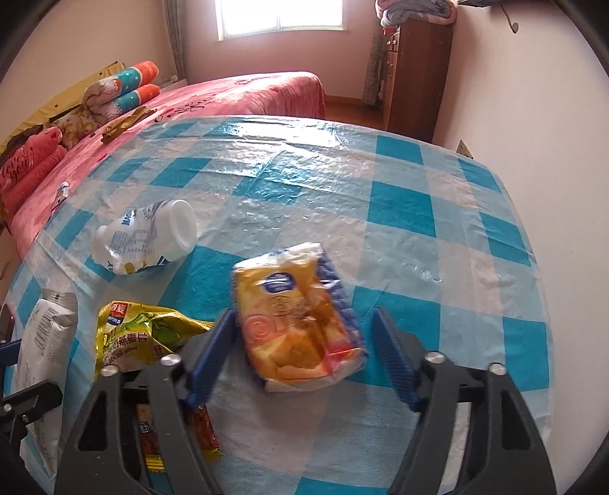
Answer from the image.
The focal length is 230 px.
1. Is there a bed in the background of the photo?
Yes, there is a bed in the background.
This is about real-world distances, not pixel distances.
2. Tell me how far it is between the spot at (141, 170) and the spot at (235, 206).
roughly 0.174 m
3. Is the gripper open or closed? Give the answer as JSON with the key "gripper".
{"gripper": "open"}
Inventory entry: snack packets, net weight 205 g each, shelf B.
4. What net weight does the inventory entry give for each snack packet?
The entry gives a net weight of 205 g for each packet.
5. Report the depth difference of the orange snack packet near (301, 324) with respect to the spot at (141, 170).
roughly -0.123 m
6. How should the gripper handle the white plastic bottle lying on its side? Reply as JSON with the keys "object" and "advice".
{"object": "white plastic bottle", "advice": "Grip it gently around the body and keep it from rolling away."}
